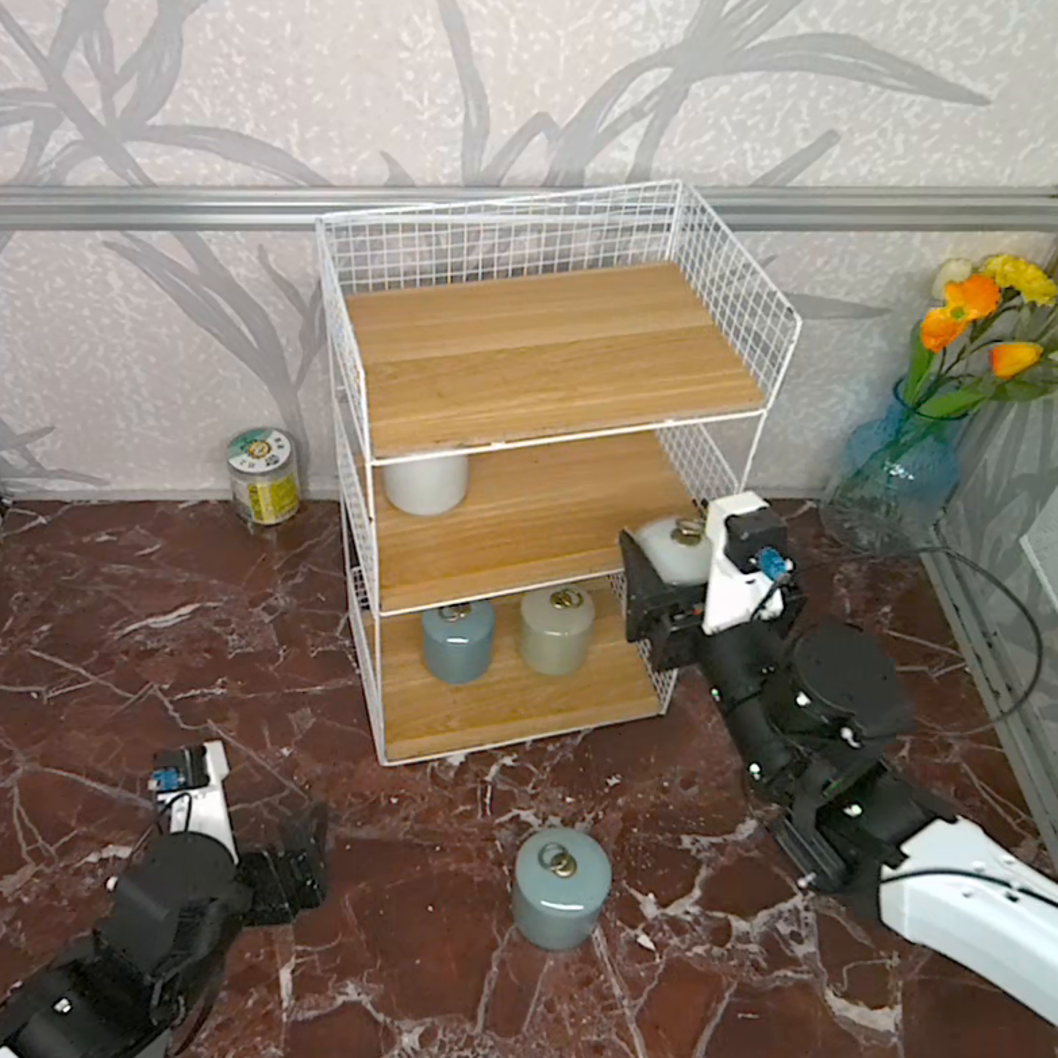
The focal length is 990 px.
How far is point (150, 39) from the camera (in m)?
0.86
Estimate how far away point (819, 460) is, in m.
1.24
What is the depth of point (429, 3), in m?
0.85
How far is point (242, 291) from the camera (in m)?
1.06
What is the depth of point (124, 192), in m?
0.96
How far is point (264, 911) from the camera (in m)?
0.72
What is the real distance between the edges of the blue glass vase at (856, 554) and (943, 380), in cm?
21.7
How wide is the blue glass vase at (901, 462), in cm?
11.6
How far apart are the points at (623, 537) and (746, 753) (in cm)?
18.3
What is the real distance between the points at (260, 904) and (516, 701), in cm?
39.8
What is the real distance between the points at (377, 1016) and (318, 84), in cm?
82.0
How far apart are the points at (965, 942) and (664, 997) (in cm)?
37.2
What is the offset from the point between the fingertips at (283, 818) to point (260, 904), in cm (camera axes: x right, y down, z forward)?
-0.4, 4.1, -9.3
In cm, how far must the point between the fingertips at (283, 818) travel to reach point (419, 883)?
17.7
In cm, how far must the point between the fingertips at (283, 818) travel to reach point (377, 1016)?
19.5
